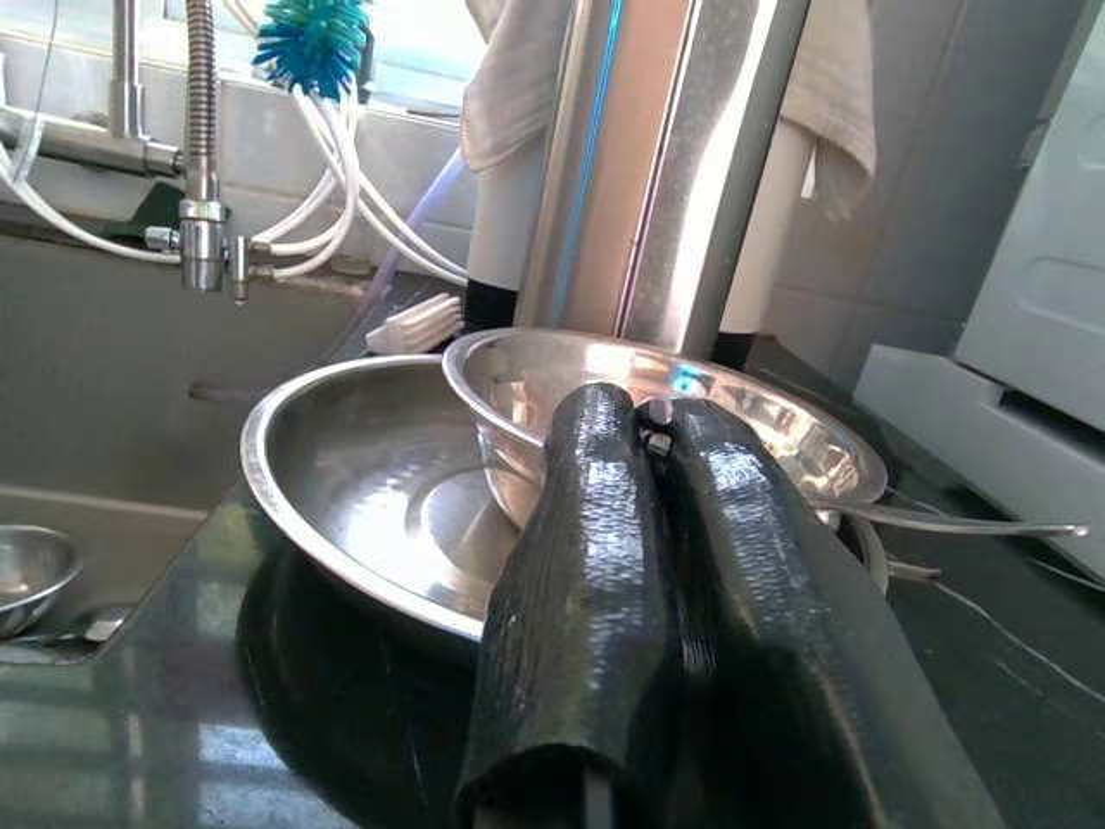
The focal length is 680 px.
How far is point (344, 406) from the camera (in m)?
0.246
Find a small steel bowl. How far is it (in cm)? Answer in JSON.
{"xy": [40, 562], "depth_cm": 45.1}
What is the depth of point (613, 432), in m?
0.080
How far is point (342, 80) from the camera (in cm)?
40.0
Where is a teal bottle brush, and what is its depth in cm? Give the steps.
Pixel: (308, 38)
Endpoints: (259, 34), (361, 52)
Apparent span = √((361 − 259)² + (52 − 34)²) = 104 px
Real span ≈ 5.5 cm
Distance = focal length × real span ÷ apparent span = 680 × 5.5 ÷ 104 = 36.0 cm
